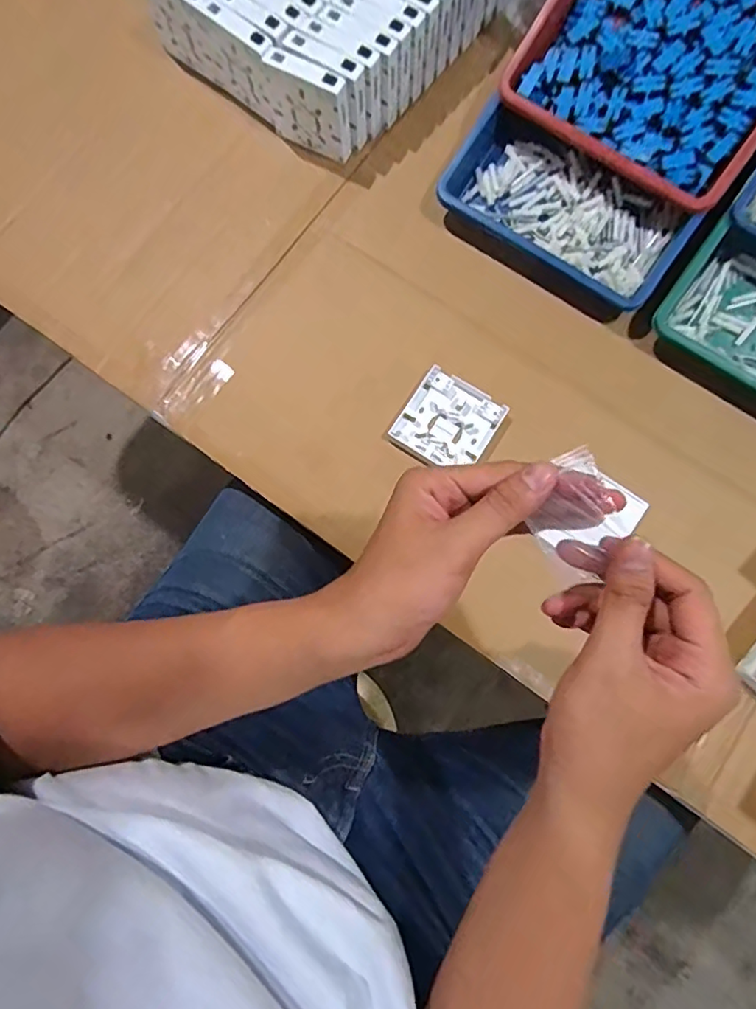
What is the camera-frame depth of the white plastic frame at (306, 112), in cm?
57.7
